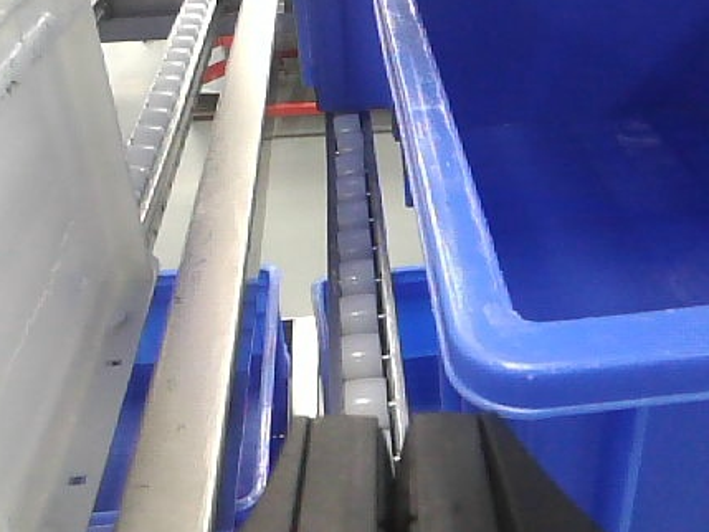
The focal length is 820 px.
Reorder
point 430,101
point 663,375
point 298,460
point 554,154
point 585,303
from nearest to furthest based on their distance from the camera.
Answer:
point 298,460 < point 663,375 < point 430,101 < point 585,303 < point 554,154

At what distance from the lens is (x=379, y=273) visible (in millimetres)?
514

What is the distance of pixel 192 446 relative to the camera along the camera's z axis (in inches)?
13.16

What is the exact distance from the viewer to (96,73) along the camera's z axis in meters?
0.400

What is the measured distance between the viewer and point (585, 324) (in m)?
0.194

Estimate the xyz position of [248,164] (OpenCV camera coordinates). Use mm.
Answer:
(-70, -68, 546)

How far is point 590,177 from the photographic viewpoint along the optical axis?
57.5 centimetres

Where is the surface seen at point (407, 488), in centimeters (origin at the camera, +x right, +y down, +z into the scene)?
(0.6, 2.6, 9.4)

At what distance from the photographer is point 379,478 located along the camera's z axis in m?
0.097

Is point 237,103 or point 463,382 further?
point 237,103

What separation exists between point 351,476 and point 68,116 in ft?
1.024

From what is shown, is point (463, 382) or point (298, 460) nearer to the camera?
point (298, 460)

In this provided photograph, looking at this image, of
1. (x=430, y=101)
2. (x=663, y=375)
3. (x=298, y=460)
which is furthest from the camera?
(x=430, y=101)

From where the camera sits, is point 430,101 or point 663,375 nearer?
point 663,375

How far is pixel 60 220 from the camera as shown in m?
0.357

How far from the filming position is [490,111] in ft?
2.060

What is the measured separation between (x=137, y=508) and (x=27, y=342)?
7.5cm

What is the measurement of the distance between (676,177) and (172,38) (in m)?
0.519

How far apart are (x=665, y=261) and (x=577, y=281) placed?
5.6cm

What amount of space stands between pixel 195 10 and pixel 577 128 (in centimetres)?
47.4

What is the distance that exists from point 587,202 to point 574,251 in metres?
0.061

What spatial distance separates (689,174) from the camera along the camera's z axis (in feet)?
1.835

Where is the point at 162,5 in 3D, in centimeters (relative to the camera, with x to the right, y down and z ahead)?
(-22.5, -30.7, 97.2)
